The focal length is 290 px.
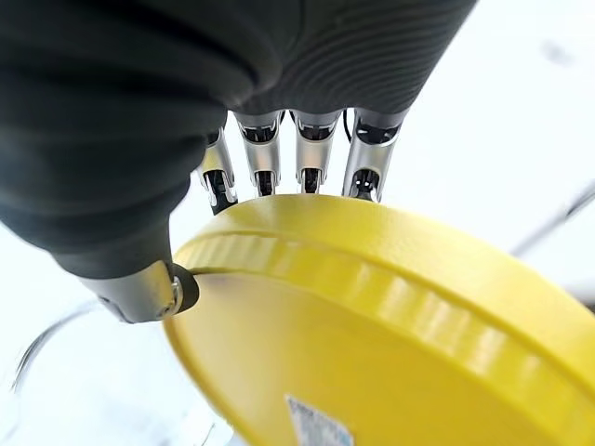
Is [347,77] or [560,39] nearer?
[347,77]

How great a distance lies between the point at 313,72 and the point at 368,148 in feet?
0.16

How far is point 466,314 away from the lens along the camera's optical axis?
0.07 metres

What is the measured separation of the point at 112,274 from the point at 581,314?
0.357 ft

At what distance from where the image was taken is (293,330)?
0.11 m

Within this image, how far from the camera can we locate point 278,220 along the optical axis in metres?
0.09

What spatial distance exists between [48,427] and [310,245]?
0.60m

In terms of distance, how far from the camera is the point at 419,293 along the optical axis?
0.07 meters

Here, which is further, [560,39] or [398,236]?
[560,39]

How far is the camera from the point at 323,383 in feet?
0.44

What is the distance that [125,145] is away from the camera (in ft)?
0.17

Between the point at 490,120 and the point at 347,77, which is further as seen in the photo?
the point at 490,120

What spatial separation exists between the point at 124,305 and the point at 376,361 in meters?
0.08

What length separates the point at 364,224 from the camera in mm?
81

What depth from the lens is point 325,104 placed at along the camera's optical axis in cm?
8.7

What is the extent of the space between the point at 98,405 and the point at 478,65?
821 millimetres

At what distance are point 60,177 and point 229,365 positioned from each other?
0.16 meters

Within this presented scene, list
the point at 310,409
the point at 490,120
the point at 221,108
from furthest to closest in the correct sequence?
the point at 490,120
the point at 310,409
the point at 221,108

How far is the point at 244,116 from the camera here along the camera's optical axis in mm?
98

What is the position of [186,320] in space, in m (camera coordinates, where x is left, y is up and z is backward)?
(0.054, -0.044, -0.163)

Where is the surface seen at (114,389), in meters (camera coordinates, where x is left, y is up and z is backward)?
(0.259, -0.229, -0.454)

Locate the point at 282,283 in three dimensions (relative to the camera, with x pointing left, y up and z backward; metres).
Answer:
(0.000, -0.012, -0.079)

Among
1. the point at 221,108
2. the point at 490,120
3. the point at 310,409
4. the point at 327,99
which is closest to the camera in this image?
the point at 221,108
